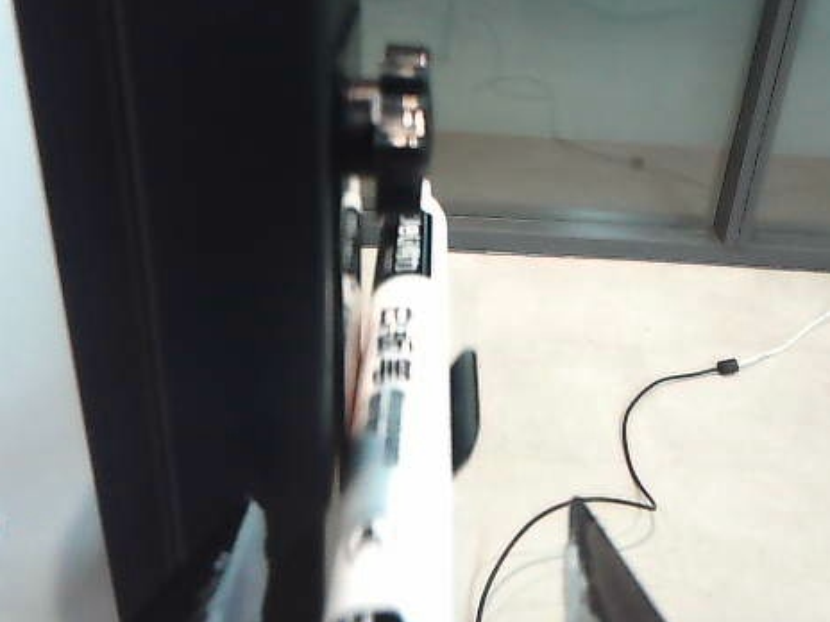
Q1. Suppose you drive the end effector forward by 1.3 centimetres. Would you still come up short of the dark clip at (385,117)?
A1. Yep

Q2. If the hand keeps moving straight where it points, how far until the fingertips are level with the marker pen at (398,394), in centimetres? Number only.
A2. 2.6

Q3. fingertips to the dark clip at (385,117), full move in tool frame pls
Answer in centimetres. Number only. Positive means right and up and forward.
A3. (-0.5, 3.9, 2.6)

